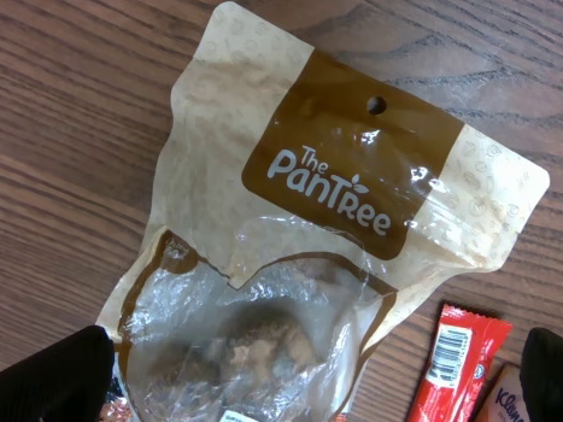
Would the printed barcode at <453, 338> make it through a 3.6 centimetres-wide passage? Yes.
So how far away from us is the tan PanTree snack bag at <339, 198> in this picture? 15.4 centimetres.
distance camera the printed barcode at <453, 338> 18.9 centimetres.
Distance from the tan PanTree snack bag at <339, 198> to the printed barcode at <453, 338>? 9.5 centimetres.
